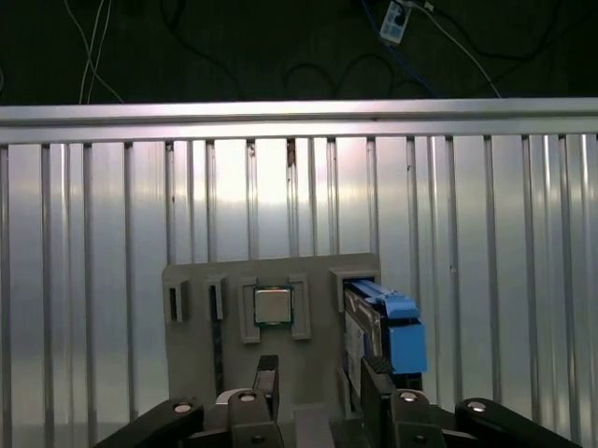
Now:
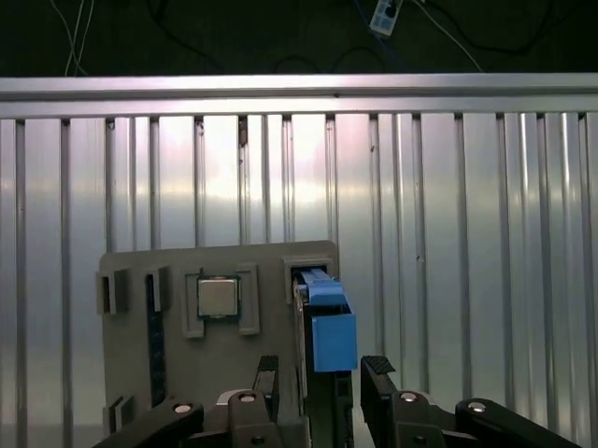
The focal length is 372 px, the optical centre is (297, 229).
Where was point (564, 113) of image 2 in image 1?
[584, 134]
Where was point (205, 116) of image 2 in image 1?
[256, 139]
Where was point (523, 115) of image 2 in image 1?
[546, 136]
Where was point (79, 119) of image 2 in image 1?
[141, 142]
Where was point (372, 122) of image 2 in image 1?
[408, 144]
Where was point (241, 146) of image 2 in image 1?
[289, 166]
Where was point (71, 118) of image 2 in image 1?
[133, 141]
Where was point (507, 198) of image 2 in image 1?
[532, 212]
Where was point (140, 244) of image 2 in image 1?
[198, 255]
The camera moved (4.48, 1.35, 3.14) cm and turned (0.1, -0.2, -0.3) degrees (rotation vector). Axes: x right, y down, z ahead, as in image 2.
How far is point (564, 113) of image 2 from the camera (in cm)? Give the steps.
Same point in image 1: (584, 134)
Lens distortion: small
Corrected for the turn = (584, 134) rotated by (-0.1, 0.2, 0.3) degrees = (586, 136)
Parallax in y = 136 − 113 = 23 px
Pixels from centre = 136 − 229 = -93 px
Depth = (focal length × move down − pixels from centre × move ahead) ÷ parallax = (372 × 1.35 − (-93) × 3.14) ÷ 23 = (502.2 − (-292.02)) ÷ 23 = 794.22 ÷ 23 = 34.5 cm
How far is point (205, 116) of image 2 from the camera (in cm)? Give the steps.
Same point in image 1: (256, 139)
Lens distortion: small
Corrected for the turn = (256, 139) rotated by (-0.1, 0.2, 0.3) degrees = (258, 140)
Parallax in x = 258 − 205 = 53 px
Pixels from centre = 258 − 297 = -39 px
Depth = (focal length × move right − pixels from centre × move ahead) ÷ parallax = (372 × 4.48 − (-39) × 3.14) ÷ 53 = (1666.56 − (-122.46)) ÷ 53 = 1789.02 ÷ 53 = 33.8 cm
